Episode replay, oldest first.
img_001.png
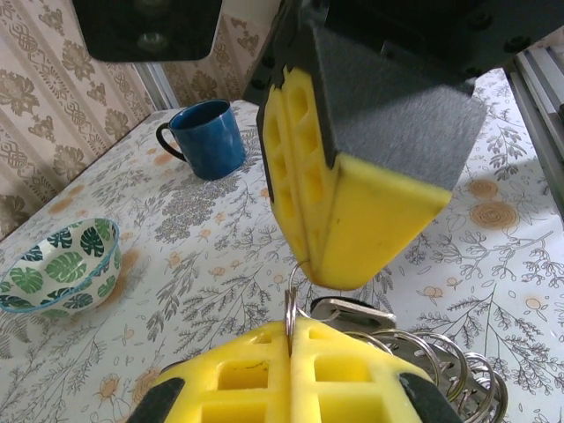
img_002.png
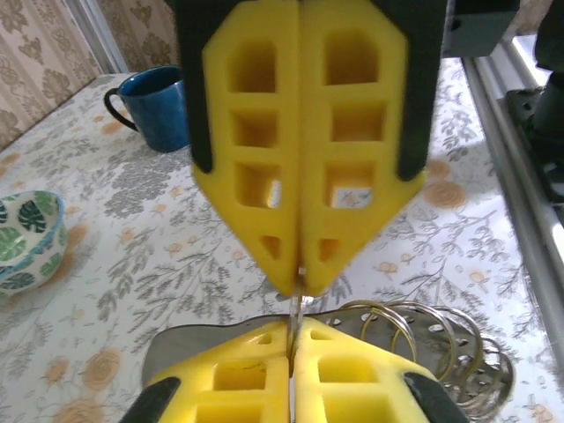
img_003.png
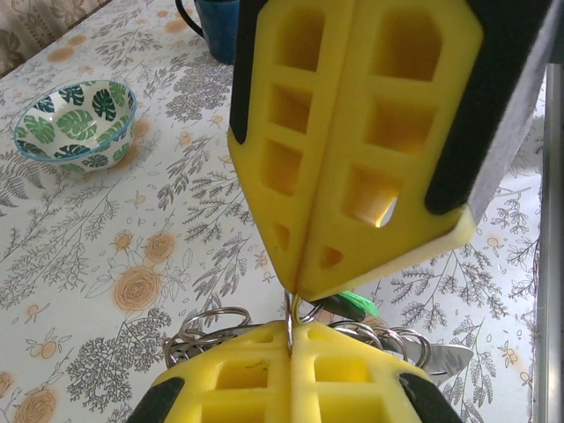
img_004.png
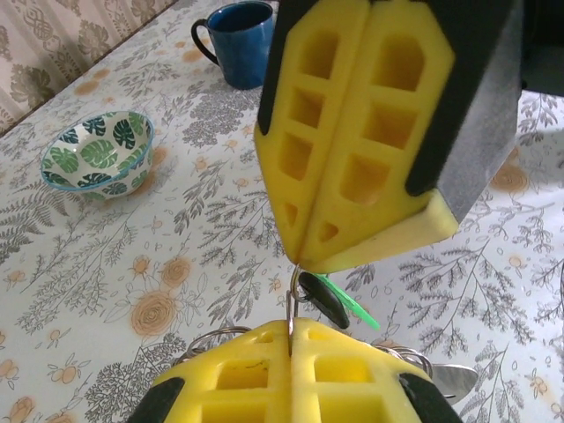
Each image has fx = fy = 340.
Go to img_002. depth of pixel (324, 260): 7.6 cm
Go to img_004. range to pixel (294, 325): 8.5 cm
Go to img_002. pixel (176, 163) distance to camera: 44.6 cm
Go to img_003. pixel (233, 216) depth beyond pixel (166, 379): 26.8 cm
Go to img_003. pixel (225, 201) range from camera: 34.3 cm
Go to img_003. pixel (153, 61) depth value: 49.5 cm
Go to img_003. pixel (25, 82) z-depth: 48.6 cm
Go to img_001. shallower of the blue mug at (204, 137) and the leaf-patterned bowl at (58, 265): The leaf-patterned bowl
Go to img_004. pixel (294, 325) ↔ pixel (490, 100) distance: 6.4 cm
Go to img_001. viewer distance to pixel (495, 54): 10.1 cm
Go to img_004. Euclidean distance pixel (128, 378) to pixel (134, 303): 6.4 cm
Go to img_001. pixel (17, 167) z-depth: 54.8 cm
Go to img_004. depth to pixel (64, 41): 56.1 cm
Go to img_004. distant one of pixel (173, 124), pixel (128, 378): Pixel (173, 124)
